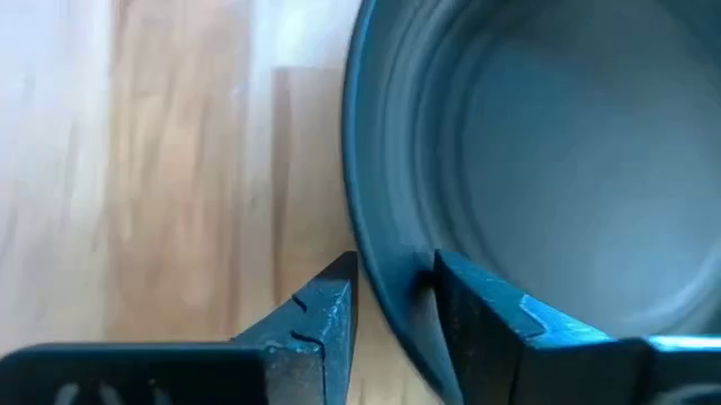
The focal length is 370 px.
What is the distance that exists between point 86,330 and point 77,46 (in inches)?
3.02

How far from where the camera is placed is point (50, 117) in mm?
97

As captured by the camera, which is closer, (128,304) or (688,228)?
(128,304)

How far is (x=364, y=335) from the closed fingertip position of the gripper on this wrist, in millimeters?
25

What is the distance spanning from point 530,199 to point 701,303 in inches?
2.96

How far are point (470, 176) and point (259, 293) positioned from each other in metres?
0.074

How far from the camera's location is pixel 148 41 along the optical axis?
0.337ft

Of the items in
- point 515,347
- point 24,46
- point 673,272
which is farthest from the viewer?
point 673,272

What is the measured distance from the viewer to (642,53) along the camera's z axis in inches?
5.15

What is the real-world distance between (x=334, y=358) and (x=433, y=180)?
6.6 centimetres

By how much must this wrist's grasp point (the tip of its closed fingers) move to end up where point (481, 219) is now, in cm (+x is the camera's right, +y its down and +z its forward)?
(2.6, -1.3, 0.7)

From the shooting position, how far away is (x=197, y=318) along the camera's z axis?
0.336 ft

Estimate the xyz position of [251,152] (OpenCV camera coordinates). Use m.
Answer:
(-0.034, -0.015, 0.108)

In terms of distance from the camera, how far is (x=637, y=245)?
0.127 meters

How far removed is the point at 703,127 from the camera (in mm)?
135

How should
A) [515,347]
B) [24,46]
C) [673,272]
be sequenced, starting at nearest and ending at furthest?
[515,347], [24,46], [673,272]

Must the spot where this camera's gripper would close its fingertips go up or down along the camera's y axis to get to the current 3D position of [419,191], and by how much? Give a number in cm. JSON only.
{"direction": "up", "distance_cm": 2.2}

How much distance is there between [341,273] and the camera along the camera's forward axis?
8.6cm

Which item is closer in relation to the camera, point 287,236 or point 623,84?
point 287,236

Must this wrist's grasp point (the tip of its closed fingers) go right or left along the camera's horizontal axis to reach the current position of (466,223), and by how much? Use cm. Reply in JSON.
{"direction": "right", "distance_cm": 2.1}

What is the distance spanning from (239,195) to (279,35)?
0.050 meters

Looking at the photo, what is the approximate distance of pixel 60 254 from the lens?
0.096 m

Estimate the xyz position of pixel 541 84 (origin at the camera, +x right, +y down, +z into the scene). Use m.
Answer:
(0.059, -0.040, 0.123)

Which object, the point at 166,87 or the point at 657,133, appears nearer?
the point at 166,87

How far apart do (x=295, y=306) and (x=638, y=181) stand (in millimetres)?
128

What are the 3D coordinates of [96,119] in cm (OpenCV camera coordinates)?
(-7.4, -2.3, 9.9)

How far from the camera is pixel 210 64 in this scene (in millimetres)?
106
